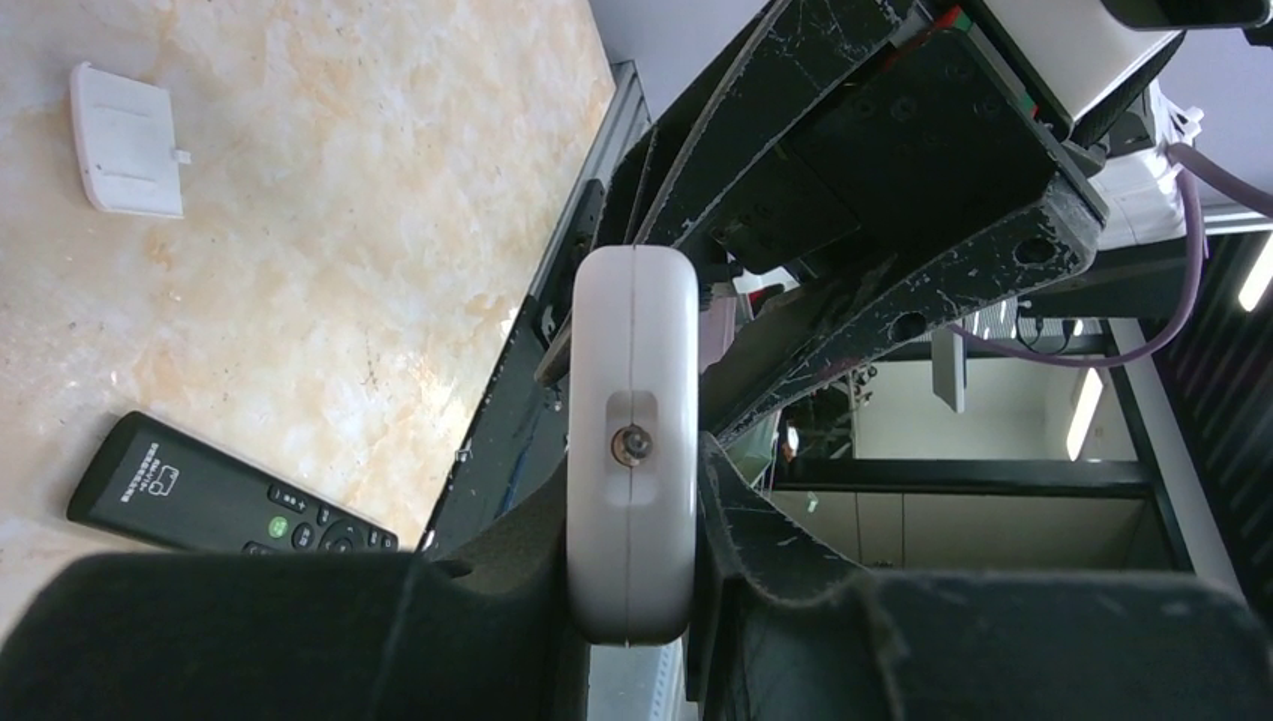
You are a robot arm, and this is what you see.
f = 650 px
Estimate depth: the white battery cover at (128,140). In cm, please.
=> 23.4 centimeters
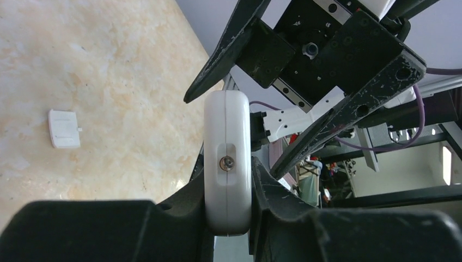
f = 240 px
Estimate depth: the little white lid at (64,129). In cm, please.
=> 30.1 centimeters
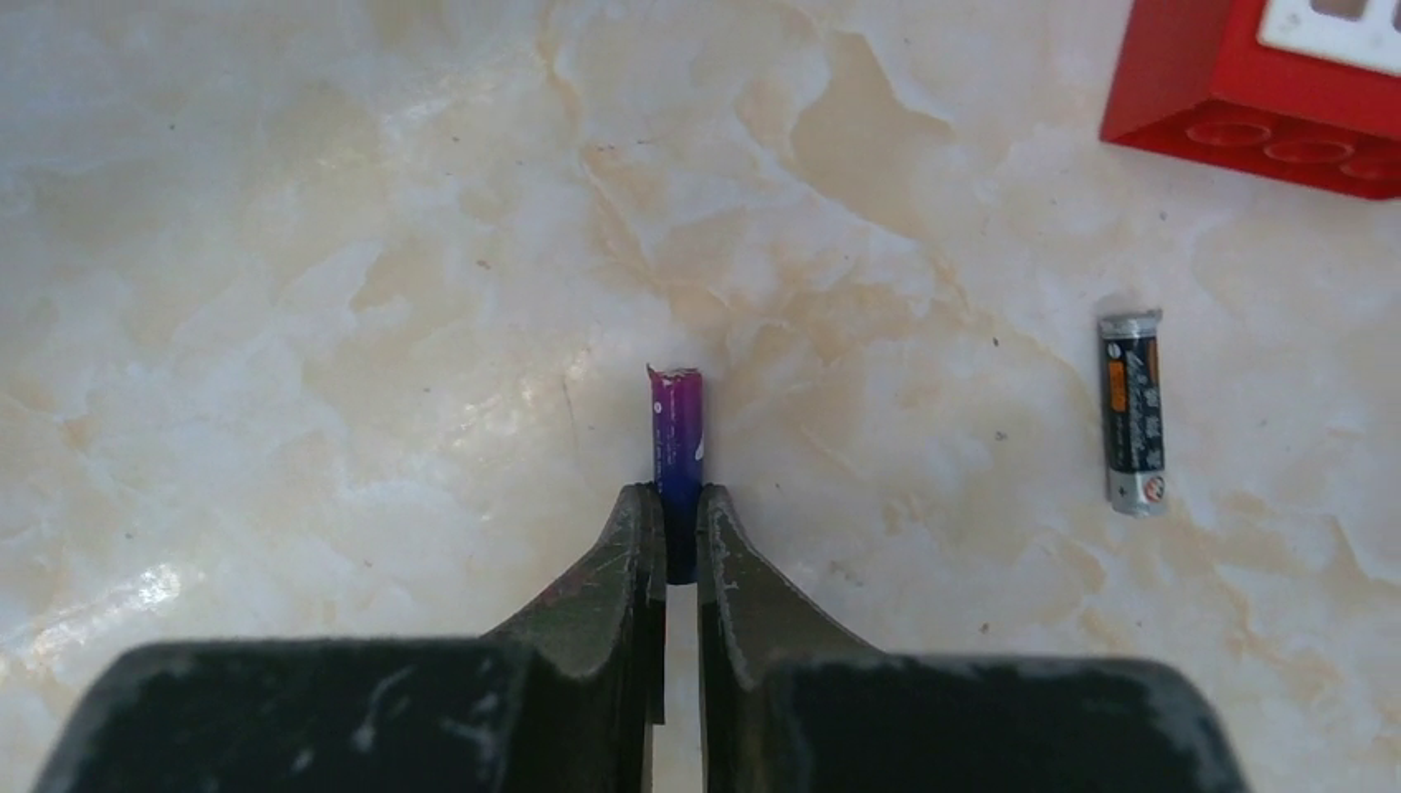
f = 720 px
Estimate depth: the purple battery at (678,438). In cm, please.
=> 14.3 centimeters
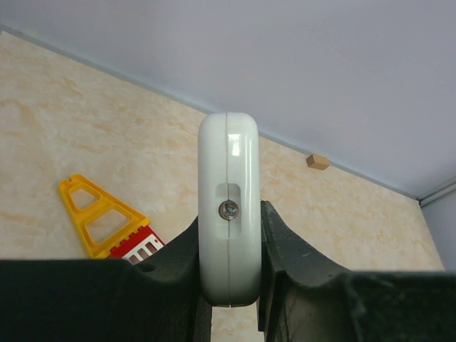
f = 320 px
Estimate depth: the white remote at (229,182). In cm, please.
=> 8.3 centimeters
